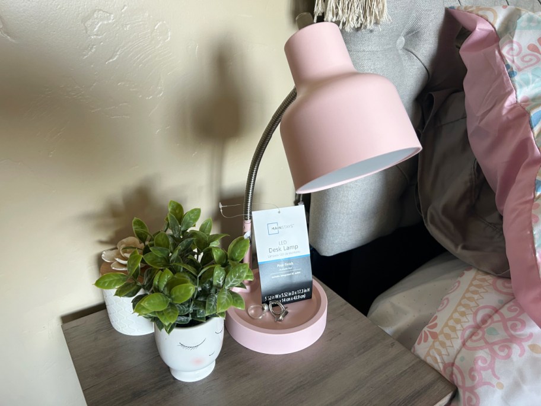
How wide do my fingers need to spread to hold the flexible gooseneck lamp arm in cm? Use a full sentence.

For the flexible gooseneck lamp arm, the width is 1.2 cm.

Before the grasp: does the product hang tag fit within a 3 cm grip aperture?

no

How wide is the face planter seen at <191, 349> from the gripper's point of view in cm? Use a full sentence.

In reality, the face planter seen at <191, 349> is 8.4 cm wide.

Give me the direct distance from the face planter seen at <191, 349> to the flexible gooseneck lamp arm seen at <255, 168>. In cm, please. Use a full sentence.

Between the face planter seen at <191, 349> and the flexible gooseneck lamp arm seen at <255, 168>, the distance is 25.1 cm.

The product hang tag length in cm? Use a full sentence.

The longest measurement of the product hang tag is around 14.1 cm.

